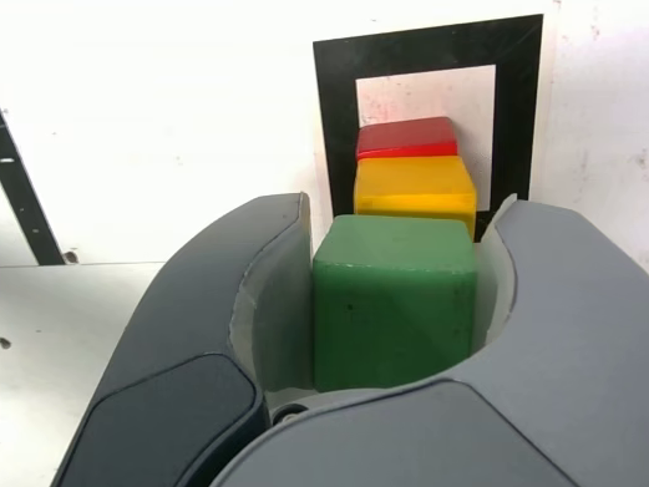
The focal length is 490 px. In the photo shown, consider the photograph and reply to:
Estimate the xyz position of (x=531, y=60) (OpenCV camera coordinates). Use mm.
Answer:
(90, -80, 213)

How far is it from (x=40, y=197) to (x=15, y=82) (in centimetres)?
6.4

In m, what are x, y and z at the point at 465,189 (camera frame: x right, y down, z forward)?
(0.047, -0.018, 0.165)

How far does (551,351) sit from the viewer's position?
2.63 inches

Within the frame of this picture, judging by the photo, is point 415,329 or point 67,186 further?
point 67,186

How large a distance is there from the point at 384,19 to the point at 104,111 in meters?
0.146

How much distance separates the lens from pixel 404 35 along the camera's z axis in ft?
0.700

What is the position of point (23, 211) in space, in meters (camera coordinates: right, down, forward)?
(-0.178, -0.019, 0.280)

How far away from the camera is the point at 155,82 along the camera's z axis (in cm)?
23.5

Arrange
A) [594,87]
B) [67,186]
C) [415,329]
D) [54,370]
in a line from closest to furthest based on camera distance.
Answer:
1. [415,329]
2. [594,87]
3. [67,186]
4. [54,370]

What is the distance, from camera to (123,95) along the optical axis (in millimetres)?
240

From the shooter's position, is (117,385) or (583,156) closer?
(117,385)

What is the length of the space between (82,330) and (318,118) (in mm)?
216

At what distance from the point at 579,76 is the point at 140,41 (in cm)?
20.0

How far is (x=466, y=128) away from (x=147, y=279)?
201 mm

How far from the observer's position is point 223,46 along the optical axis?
0.734ft

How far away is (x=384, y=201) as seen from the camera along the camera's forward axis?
6.60 inches

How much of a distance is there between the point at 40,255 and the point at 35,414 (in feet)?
0.507

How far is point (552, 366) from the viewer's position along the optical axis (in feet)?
0.212

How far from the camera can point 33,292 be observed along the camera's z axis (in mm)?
309

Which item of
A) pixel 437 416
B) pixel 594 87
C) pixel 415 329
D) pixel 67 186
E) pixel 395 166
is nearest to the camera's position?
pixel 437 416

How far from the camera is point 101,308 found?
309mm

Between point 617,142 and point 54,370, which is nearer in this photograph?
point 617,142
